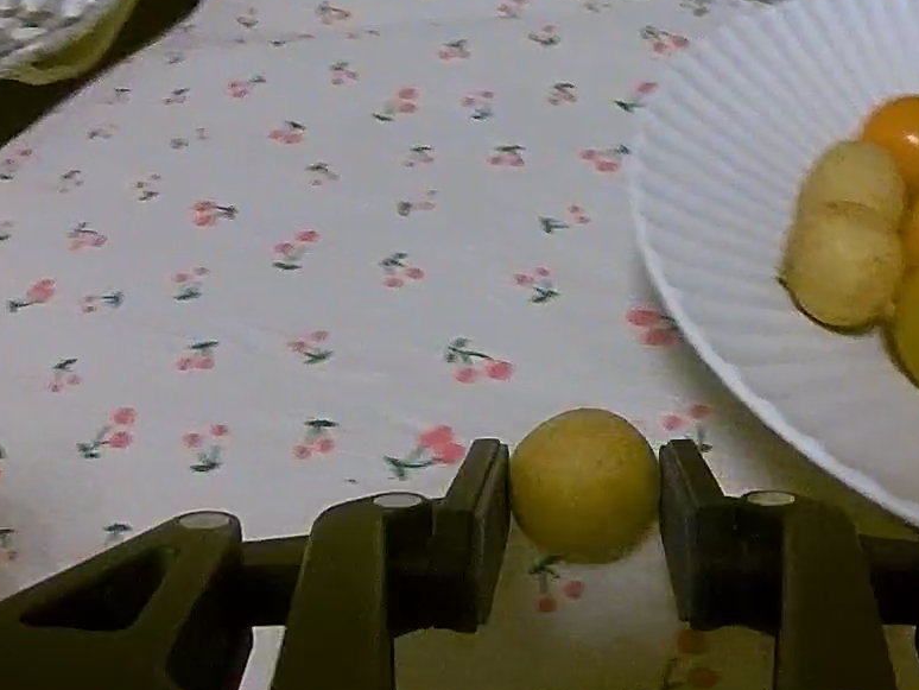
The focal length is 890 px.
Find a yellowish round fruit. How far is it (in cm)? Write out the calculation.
Pixel: (585, 482)
Edges: (584, 409), (584, 561)
Apparent size = 561 − 409 = 152 px
Actual size ≈ 2.5 cm
Distance = focal length × actual size ÷ apparent size = 890 × 2.5 ÷ 152 = 14.6 cm
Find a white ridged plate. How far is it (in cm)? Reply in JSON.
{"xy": [783, 81], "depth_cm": 24.2}
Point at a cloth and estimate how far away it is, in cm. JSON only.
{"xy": [328, 241], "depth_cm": 25.8}
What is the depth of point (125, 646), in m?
0.060
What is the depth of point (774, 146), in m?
0.228
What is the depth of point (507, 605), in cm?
16.9
